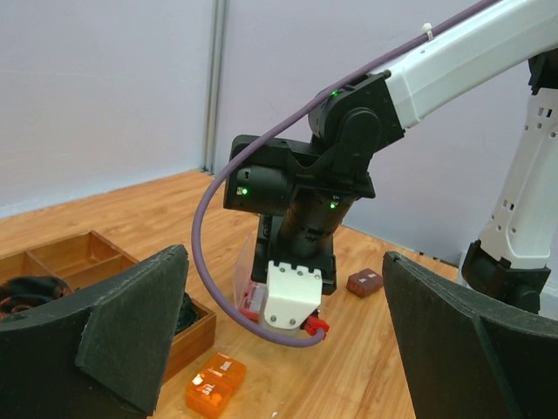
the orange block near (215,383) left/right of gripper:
left
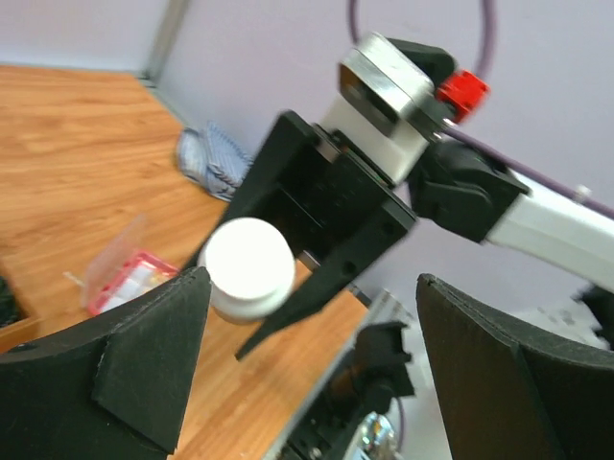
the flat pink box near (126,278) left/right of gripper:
left
